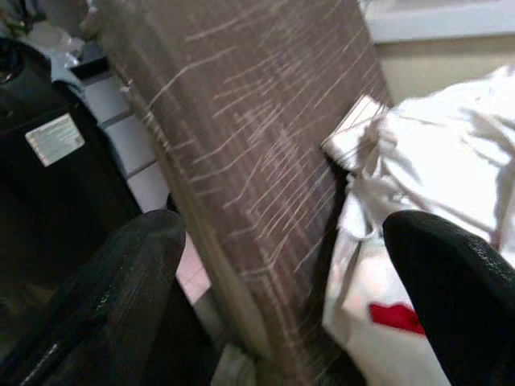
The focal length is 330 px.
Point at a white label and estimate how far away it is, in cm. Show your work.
Location: (55, 137)
Endpoints: (34, 151), (76, 127)
Span in the image = √((76 − 34)² + (151 − 127)²) = 48 px
Physical span ≈ 6.3 cm
Depth = focal length × physical span ÷ span in the image = 330 × 6.3 ÷ 48 = 43.3 cm
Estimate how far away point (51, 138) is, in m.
0.43
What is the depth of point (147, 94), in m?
0.26
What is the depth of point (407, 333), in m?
0.23
